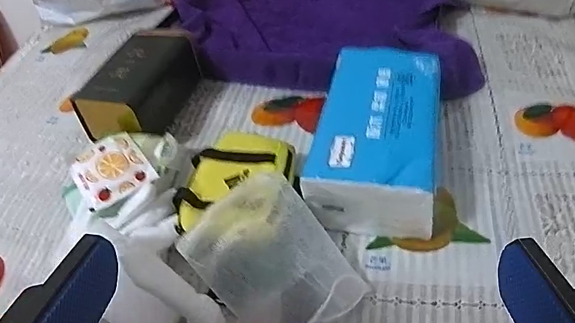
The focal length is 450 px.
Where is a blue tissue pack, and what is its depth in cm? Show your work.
Location: (376, 132)
Edge pixels: (314, 138), (438, 144)
Size in pixels = sqrt((438 - 314)**2 + (144 - 138)**2) = 124 px
True size ~ 8.7 cm
Distance from the camera = focal length * true size / size in pixels = 450 * 8.7 / 124 = 31.6 cm
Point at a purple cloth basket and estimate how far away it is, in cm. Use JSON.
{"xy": [314, 22], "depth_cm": 54.7}
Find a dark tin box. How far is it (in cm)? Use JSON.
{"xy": [139, 88], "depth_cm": 37.6}
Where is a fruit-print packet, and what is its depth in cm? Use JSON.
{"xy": [113, 172], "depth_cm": 33.1}
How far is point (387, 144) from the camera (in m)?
0.298
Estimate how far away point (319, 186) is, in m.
0.290
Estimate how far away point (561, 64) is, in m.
0.444
